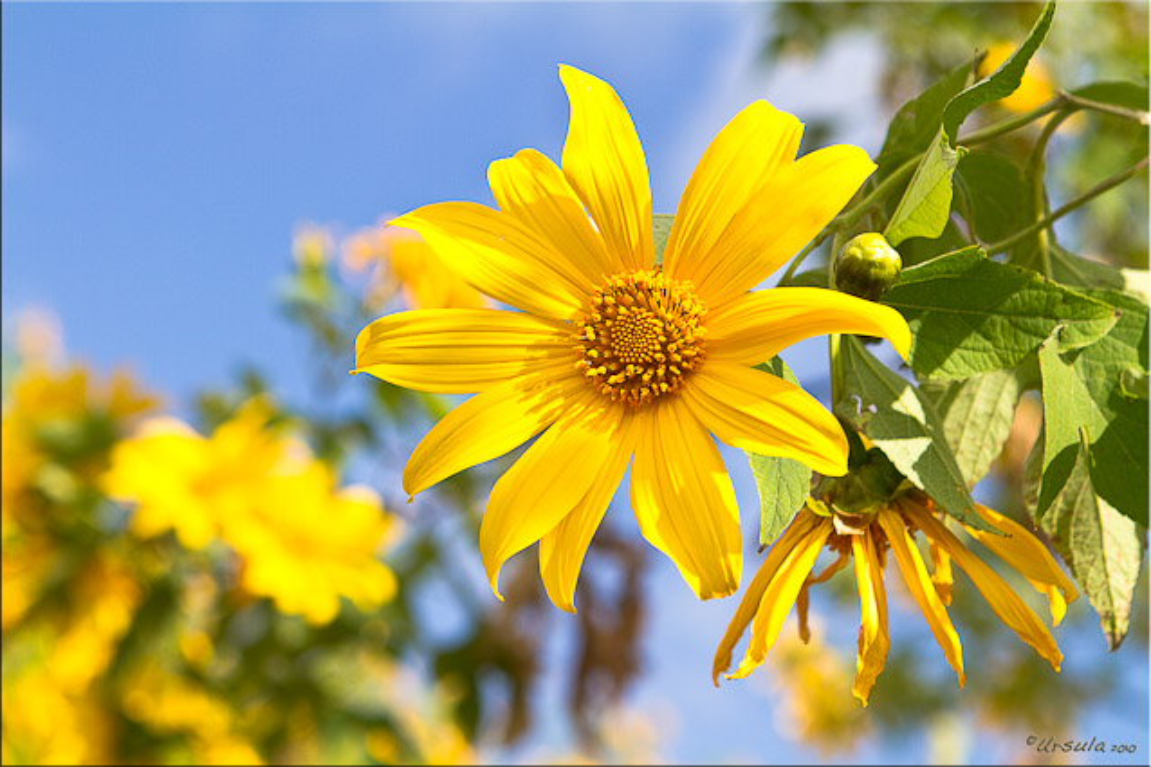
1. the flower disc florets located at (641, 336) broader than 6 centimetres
no
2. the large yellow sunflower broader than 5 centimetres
yes
